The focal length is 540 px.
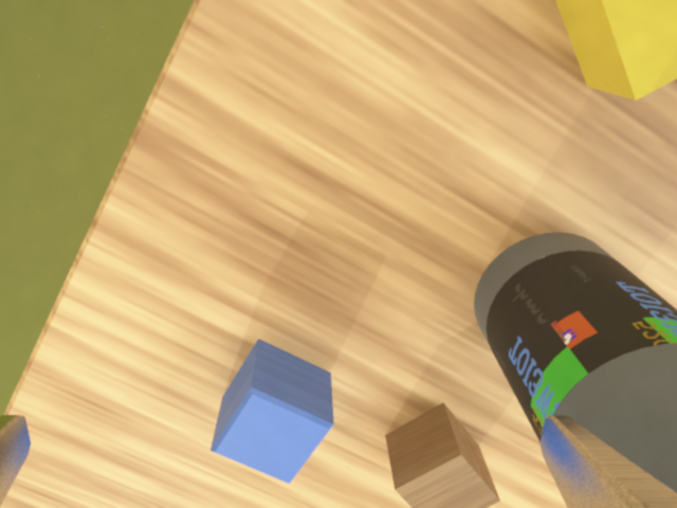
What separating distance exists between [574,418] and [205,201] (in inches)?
4.73

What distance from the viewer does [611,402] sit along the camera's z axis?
4.67 inches

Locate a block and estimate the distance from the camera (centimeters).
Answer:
(274, 412), 17.3 centimeters

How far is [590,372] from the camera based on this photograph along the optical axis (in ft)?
0.419

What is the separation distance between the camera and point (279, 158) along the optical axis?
17.0cm

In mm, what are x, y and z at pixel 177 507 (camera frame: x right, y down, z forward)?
(-69, 109, 230)

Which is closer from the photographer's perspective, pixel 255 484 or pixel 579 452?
pixel 579 452

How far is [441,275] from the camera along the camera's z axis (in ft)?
0.621

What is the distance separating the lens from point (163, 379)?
20.2cm

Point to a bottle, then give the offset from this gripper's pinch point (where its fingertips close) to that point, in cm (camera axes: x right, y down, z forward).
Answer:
(618, 365), offset (6.9, -0.2, 4.3)

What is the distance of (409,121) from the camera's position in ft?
0.548

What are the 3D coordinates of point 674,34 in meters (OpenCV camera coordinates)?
(0.080, -0.052, 0.136)

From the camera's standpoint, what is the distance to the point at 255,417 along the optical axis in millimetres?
173

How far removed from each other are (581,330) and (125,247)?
0.139 metres

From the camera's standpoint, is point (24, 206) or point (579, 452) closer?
point (579, 452)

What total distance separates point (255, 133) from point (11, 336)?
36.32 inches

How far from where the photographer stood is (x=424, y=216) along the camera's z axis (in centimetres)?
18.0

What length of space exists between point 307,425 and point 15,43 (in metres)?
0.765
